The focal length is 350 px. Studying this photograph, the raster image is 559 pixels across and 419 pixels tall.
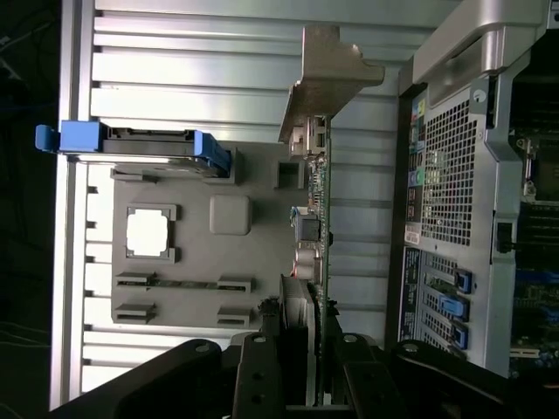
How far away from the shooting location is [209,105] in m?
0.389

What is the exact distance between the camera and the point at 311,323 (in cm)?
12.7

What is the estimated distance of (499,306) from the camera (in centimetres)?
22.3

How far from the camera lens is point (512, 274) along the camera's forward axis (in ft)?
0.729

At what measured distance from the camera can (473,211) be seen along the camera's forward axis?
9.64 inches

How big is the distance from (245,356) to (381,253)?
318 mm

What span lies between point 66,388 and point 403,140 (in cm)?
48.1

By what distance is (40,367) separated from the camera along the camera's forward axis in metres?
1.295

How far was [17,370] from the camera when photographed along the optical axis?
130.1 centimetres

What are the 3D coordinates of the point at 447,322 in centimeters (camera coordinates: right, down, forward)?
(15.3, 9.9, 30.9)

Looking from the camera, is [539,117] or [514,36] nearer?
[514,36]

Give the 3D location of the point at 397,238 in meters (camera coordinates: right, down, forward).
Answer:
(0.130, 0.027, 0.374)

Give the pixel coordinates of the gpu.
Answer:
(321, 218)

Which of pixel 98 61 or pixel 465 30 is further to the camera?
pixel 98 61

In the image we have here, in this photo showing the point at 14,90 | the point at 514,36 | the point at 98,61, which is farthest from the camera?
the point at 14,90

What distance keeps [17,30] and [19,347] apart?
118.4cm

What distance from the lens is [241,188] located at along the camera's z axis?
0.385 meters

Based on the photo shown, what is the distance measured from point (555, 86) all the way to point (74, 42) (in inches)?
21.07
